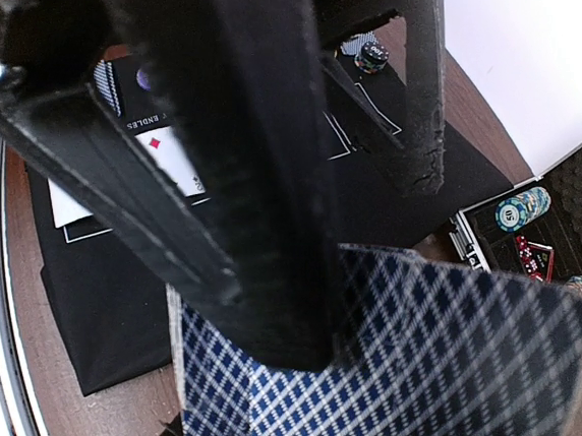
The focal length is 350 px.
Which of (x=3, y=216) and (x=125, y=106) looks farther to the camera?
(x=125, y=106)

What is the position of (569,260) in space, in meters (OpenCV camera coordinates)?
(0.392, 0.058, 0.375)

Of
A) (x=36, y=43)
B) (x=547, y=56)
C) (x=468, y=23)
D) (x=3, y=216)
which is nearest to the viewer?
(x=36, y=43)

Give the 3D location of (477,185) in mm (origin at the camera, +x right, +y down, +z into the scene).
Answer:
(203, -36, 338)

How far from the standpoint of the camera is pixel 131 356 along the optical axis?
0.234 metres

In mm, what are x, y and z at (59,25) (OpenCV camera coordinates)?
(-31, -26, 34)

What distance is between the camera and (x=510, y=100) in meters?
0.477

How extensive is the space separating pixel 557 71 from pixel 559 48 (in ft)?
0.121

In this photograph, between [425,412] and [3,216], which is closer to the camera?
[425,412]

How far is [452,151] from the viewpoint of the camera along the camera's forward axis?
368 millimetres

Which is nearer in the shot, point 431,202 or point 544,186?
point 431,202

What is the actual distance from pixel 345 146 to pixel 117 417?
1.150ft

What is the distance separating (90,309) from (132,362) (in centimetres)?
5.5

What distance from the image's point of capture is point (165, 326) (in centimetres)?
25.2

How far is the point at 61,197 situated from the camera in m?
0.262

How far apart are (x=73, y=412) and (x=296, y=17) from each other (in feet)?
1.032

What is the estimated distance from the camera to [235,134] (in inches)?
1.19

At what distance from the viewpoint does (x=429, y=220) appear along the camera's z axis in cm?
32.0

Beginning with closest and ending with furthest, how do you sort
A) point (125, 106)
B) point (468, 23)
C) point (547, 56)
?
point (125, 106) → point (547, 56) → point (468, 23)

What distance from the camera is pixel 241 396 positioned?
0.065m

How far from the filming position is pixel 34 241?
261mm

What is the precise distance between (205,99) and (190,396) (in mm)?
57

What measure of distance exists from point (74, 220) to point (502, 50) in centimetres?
64.3
